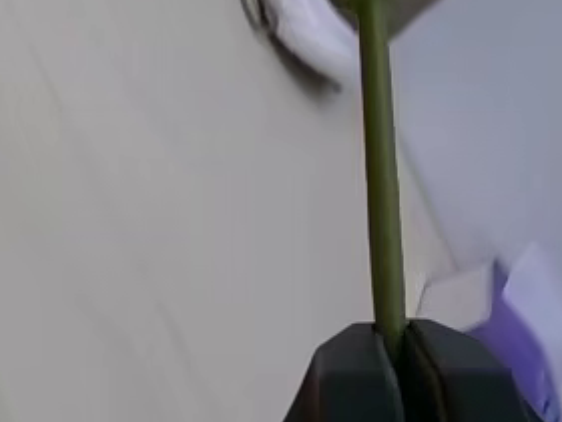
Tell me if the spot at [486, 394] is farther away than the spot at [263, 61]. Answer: No
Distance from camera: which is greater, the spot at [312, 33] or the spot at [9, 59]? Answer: spot at [312, 33]
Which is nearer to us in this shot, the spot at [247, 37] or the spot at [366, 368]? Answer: spot at [366, 368]
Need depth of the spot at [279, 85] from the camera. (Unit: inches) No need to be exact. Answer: 20
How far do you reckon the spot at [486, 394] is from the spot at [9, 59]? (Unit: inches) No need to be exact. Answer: 11
